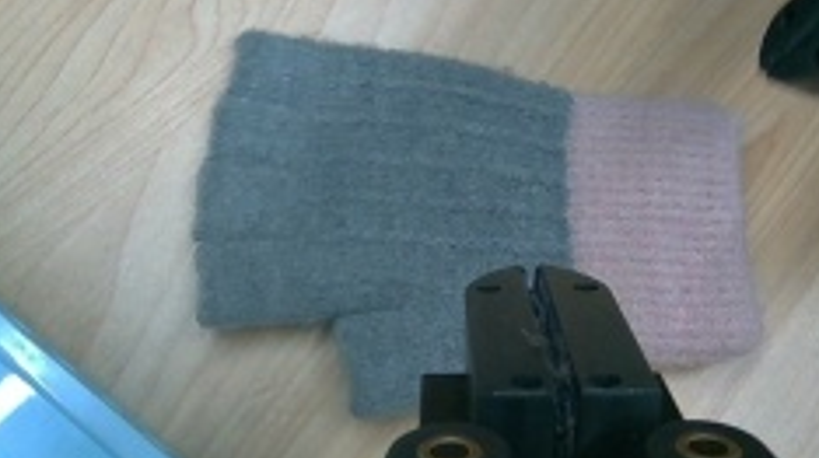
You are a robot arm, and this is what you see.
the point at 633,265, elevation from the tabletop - 0.0 in
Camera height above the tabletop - 8.4 in
